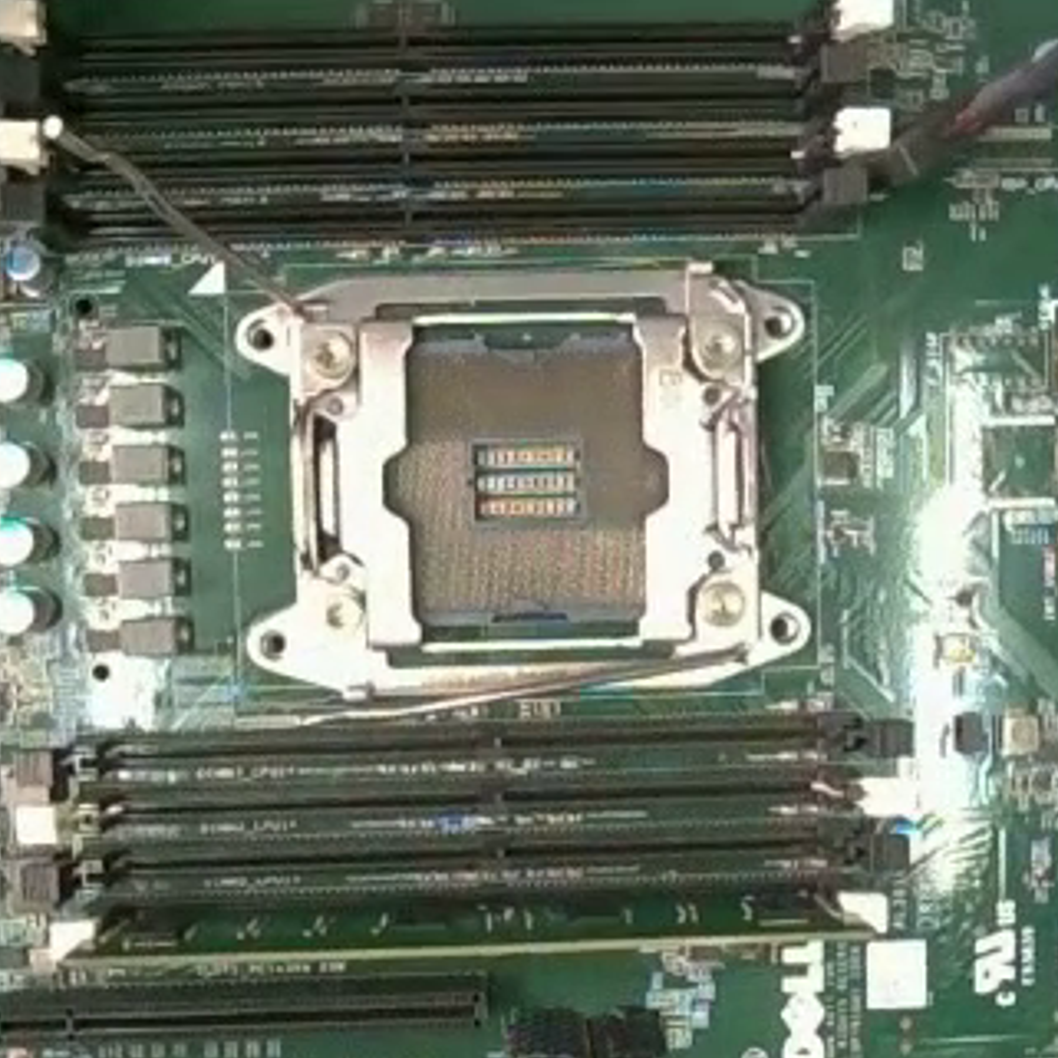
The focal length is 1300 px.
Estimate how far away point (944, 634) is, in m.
0.244
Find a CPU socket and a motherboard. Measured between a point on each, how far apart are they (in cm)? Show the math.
CPU socket: pixel (522, 449), depth ≈ 23.7 cm
Motherboard: pixel (664, 565), depth ≈ 23.7 cm
Gap in the image plane ≈ 3.3 cm
Depth gap = 23.7 − 23.7 = 0.0 cm
Total distance = √(gap in the image plane² + depth gap²) = √(3.3² + 0.0²) = 3.3 cm
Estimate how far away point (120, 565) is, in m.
0.232
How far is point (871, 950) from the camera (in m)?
0.247
